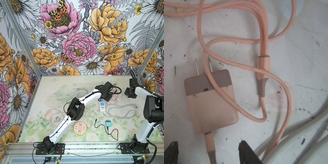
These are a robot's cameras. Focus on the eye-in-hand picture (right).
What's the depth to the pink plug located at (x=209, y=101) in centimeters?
Approx. 9.3 cm

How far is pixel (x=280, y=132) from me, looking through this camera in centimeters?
Approx. 14.2 cm

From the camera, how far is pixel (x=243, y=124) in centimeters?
Approx. 13.1 cm

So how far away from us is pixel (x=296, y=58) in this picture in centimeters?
Approx. 16.4 cm

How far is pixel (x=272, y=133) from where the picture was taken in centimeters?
Approx. 14.4 cm

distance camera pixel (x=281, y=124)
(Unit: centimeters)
Approx. 15.0 cm

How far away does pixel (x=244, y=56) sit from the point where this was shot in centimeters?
Approx. 13.7 cm

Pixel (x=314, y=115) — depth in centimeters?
Approx. 16.8 cm

